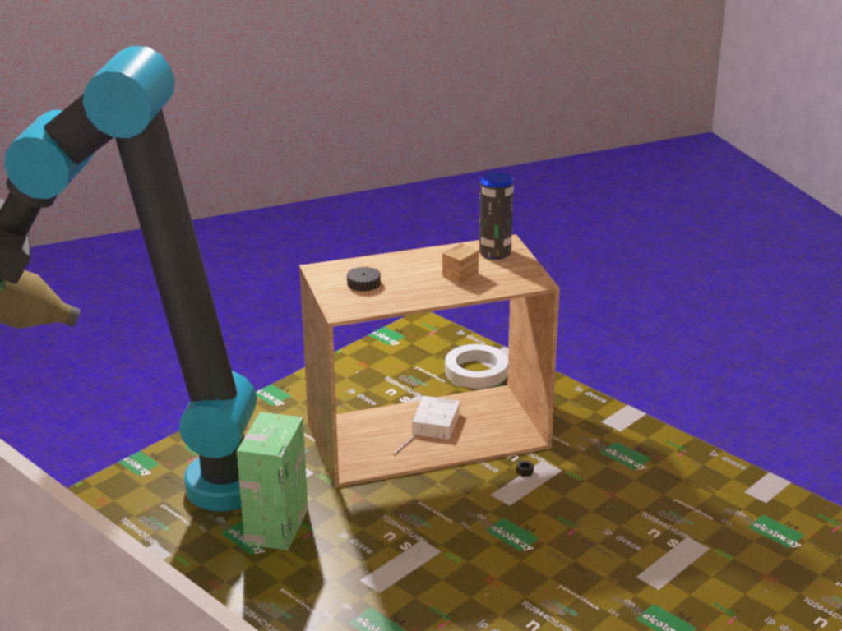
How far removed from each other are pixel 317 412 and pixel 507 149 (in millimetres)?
3046

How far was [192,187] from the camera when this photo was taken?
15.653 feet

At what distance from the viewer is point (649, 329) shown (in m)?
4.17

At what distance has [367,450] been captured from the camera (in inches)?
90.63

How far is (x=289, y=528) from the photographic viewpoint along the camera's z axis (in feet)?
6.83

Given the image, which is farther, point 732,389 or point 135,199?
point 732,389

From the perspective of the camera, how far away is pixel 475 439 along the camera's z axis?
7.643 feet

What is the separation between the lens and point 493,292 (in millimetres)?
2157

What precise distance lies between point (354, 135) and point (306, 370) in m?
2.69

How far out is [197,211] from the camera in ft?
15.81

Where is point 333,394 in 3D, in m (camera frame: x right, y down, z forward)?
(-0.134, 0.121, 2.138)

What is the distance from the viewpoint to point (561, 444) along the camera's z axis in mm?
2328

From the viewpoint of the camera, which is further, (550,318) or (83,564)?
(550,318)

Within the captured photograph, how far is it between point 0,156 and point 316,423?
255.2cm

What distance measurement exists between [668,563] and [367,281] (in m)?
0.62

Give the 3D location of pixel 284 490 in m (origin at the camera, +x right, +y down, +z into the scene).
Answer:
(-0.199, 0.256, 2.038)

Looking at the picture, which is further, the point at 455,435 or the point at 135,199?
the point at 455,435
